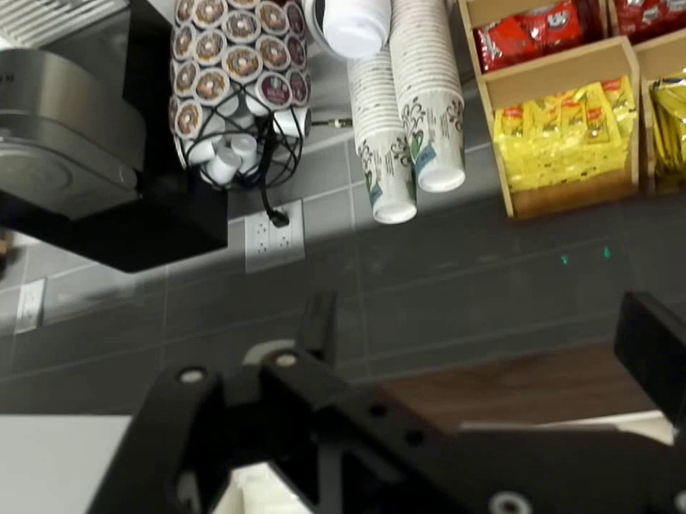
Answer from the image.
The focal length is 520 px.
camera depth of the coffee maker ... 58.5 cm
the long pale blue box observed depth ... Not in frame
